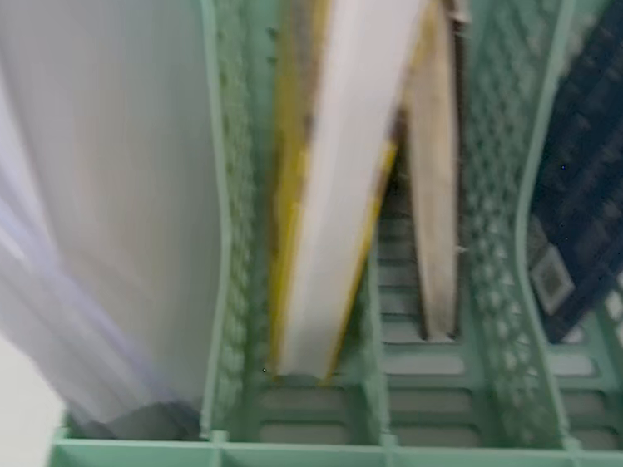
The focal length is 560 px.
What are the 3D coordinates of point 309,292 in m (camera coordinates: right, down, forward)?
(-0.002, 0.030, 0.296)

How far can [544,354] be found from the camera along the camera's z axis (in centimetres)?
29.2

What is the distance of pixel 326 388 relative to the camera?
1.185ft

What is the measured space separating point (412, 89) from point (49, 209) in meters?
0.166

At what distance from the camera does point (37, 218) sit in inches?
8.97

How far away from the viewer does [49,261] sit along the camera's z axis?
23.5 cm

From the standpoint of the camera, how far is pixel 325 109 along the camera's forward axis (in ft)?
0.736

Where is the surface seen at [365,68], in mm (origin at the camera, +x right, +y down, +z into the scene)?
(17, -53, 216)

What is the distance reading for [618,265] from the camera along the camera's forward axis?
344mm

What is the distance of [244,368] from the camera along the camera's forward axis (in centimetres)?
35.3

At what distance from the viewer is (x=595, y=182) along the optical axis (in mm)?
368

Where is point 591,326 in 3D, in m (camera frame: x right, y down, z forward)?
(0.184, 0.061, 0.401)

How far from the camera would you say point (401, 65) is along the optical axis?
218 millimetres
